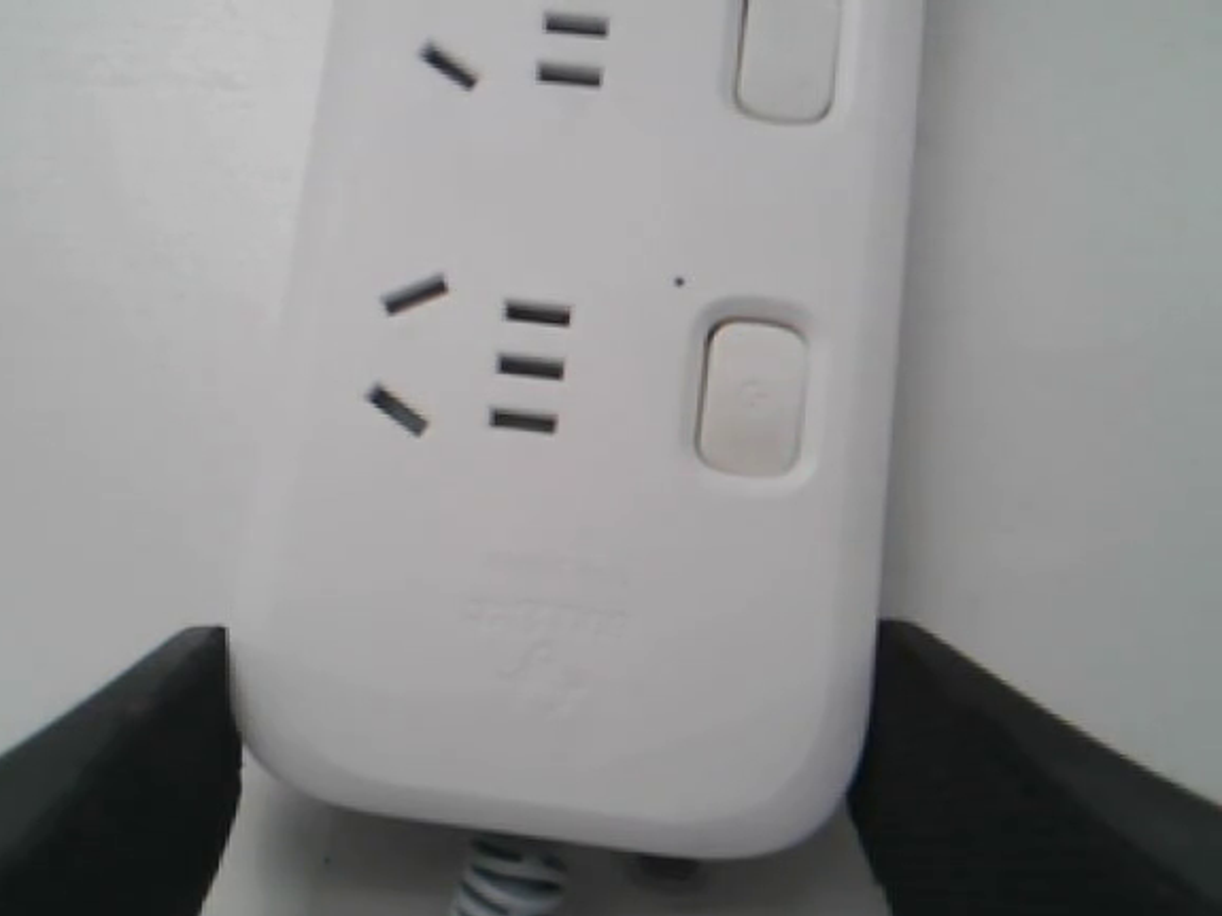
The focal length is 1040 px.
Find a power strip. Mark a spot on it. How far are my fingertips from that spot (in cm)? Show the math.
Where the fingertips would meet: at (552, 741), depth ≈ 12.0 cm
Power strip: at (557, 600), depth ≈ 10.5 cm
Ahead = object depth - fingertip depth = 10.5 - 12.0 = -1.5 cm
Right of the fingertips ≈ 0.0 cm
Down from the fingertips ≈ -1.8 cm
Straight-line distance = sqrt(ahead^2 + right^2 + down^2) = sqrt((-1.5)^2 + 0.0^2 + (-1.8)^2) = 2.3 cm
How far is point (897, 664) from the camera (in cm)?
10.7
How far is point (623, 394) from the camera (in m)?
0.109
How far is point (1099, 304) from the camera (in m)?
0.149
